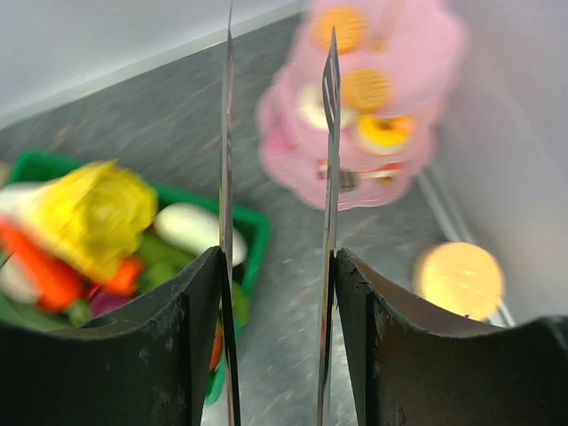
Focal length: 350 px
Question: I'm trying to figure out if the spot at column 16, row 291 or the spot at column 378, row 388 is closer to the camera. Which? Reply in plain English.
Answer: Between the spot at column 378, row 388 and the spot at column 16, row 291, the nearer to the camera turns out to be the spot at column 378, row 388.

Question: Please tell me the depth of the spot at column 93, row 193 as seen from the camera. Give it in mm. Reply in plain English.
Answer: The camera sees the spot at column 93, row 193 at a depth of 403 millimetres.

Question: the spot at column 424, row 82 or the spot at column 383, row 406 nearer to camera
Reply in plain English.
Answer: Out of the spot at column 424, row 82 and the spot at column 383, row 406, closest to the camera is the spot at column 383, row 406.

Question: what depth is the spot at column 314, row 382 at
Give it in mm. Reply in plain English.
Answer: The depth at the spot at column 314, row 382 is 480 millimetres.

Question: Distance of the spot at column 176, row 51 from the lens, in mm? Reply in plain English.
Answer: The camera sees the spot at column 176, row 51 at a depth of 584 millimetres.

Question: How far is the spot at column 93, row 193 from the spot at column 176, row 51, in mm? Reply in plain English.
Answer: The distance from the spot at column 93, row 193 to the spot at column 176, row 51 is 311 millimetres.

